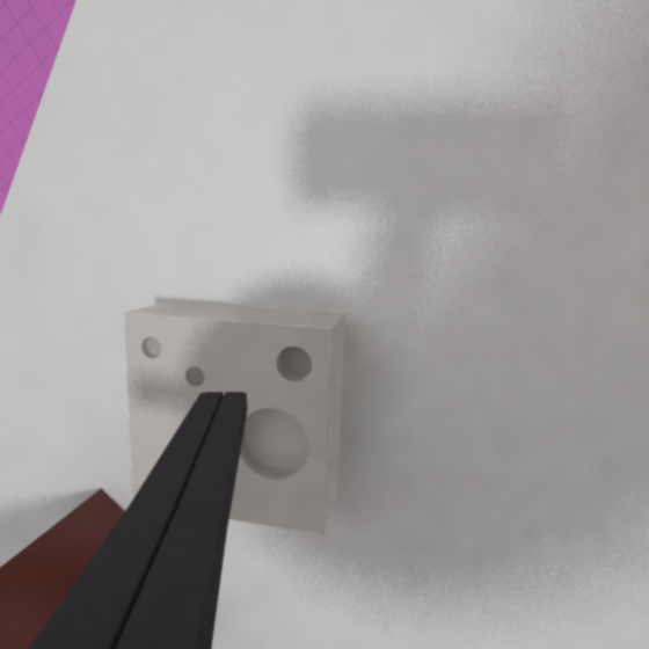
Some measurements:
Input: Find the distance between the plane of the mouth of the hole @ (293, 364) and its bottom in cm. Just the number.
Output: 0.7
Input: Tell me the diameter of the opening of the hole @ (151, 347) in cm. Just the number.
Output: 0.9
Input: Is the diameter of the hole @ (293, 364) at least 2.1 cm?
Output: Nope
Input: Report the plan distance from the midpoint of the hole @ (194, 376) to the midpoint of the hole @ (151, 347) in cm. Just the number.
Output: 2.1
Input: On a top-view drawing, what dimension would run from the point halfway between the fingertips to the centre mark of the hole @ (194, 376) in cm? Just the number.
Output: 3.3
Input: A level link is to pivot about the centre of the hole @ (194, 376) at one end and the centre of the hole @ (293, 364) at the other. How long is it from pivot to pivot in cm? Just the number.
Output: 4.2
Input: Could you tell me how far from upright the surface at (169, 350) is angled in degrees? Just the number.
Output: 90
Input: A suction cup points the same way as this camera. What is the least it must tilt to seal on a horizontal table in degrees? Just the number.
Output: 15
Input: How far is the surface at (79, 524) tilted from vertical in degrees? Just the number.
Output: 0
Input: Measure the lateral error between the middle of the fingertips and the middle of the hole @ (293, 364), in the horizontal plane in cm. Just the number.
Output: 0.9
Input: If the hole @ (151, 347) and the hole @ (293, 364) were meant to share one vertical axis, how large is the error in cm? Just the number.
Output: 5.9
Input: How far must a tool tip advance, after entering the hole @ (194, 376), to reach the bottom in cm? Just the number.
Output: 0.4
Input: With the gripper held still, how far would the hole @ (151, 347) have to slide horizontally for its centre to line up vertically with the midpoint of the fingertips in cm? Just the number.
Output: 5.0
